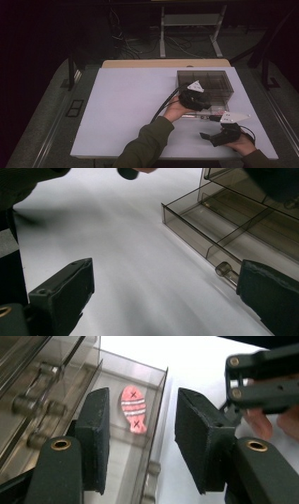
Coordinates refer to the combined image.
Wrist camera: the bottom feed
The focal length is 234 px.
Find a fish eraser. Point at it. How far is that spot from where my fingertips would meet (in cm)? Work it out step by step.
Where the fingertips would meet: at (143, 408), depth ≈ 11.4 cm
Fish eraser: at (135, 410), depth ≈ 22.2 cm
Forward = object depth − fingertip depth = 22.2 − 11.4 = 10.8 cm
Right of the fingertips ≈ 0.2 cm
Down from the fingertips ≈ 0.9 cm
Total distance = √(forward² + right² + down²) = √(10.8² + 0.2² + 0.9²) = 10.8 cm
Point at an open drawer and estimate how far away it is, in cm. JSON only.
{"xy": [151, 405], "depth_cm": 23.2}
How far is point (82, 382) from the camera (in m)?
0.203
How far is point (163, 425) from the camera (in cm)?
21.9
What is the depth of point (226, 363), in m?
0.145
